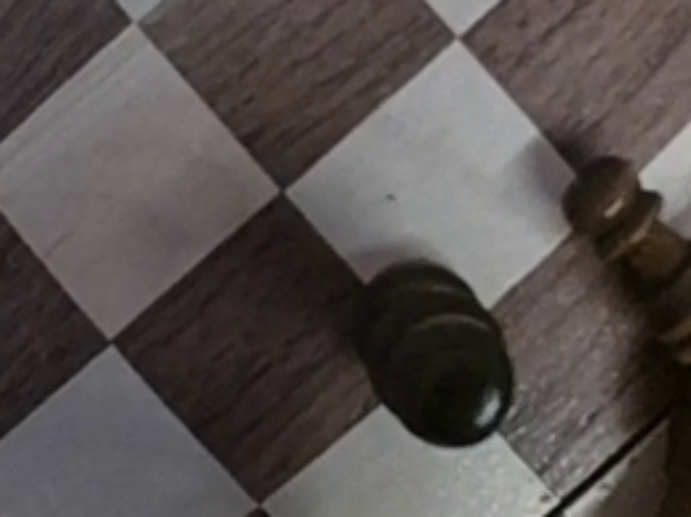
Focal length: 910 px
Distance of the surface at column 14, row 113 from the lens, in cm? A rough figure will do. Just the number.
11
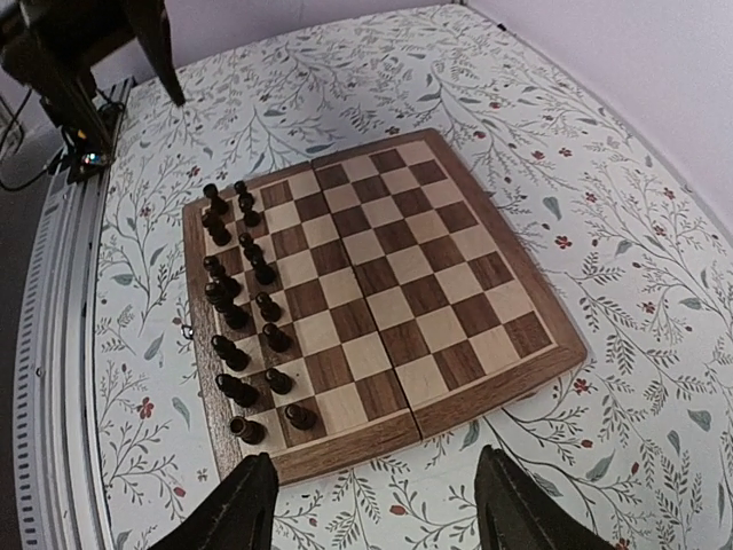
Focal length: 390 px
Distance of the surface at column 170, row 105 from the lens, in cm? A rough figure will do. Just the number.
54
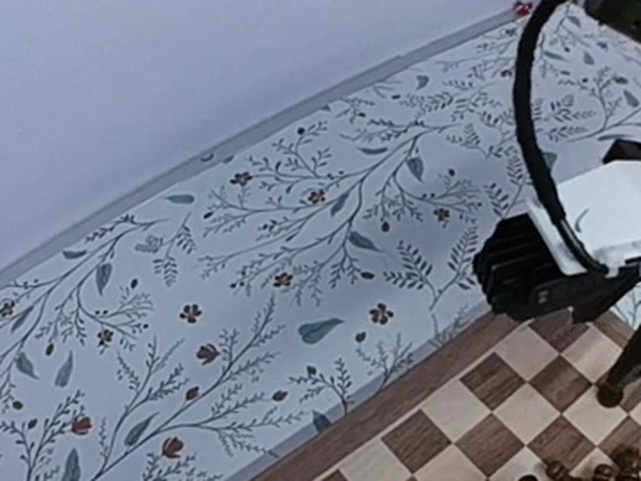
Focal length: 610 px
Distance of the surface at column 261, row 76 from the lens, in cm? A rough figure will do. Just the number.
59
